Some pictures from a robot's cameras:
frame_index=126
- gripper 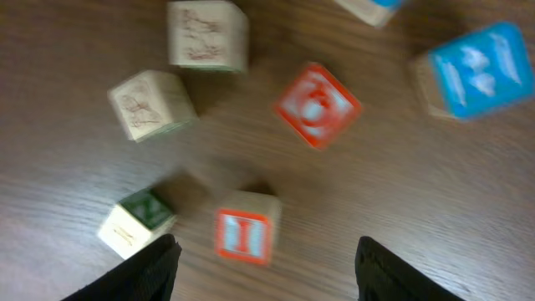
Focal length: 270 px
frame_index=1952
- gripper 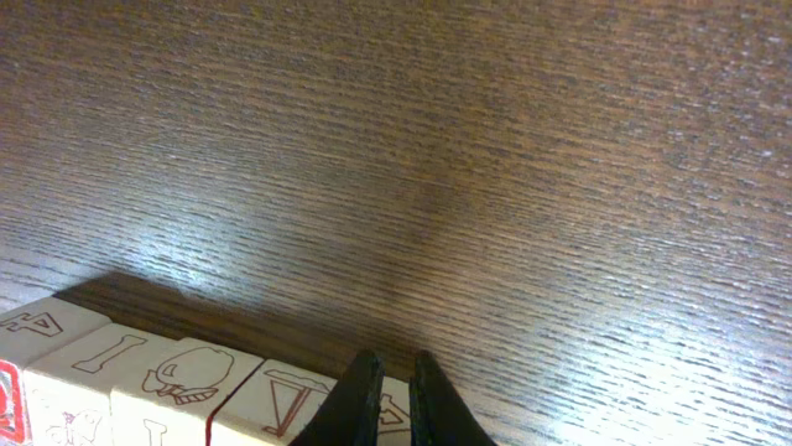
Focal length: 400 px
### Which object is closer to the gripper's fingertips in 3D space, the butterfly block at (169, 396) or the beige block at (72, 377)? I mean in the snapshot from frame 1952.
butterfly block

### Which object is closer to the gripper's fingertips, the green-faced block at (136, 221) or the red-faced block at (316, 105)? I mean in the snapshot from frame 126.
red-faced block

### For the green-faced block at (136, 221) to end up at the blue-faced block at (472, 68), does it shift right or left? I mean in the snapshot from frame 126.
right

